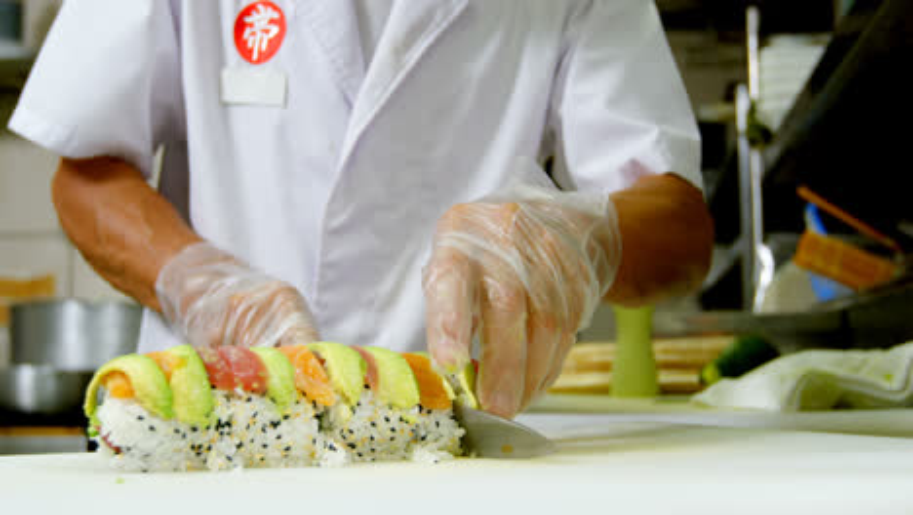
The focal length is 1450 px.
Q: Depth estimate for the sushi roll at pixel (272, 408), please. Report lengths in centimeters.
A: I'd say 78.6 centimeters.
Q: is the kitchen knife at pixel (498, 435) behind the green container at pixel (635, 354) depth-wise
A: no
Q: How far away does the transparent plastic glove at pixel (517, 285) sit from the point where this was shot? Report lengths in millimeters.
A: The transparent plastic glove at pixel (517, 285) sits about 837 millimeters away.
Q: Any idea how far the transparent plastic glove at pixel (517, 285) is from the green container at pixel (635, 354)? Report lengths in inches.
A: It's about 24.7 inches.
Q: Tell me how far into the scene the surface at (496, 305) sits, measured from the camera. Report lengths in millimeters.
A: Looks like 830 millimeters.
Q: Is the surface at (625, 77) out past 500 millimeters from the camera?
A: yes
